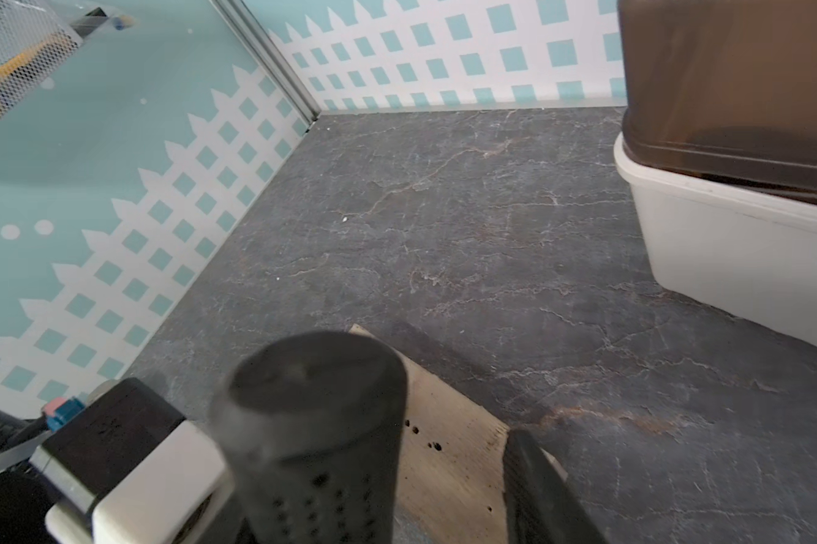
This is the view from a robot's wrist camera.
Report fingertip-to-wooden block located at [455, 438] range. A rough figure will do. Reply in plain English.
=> Something like 8 in.
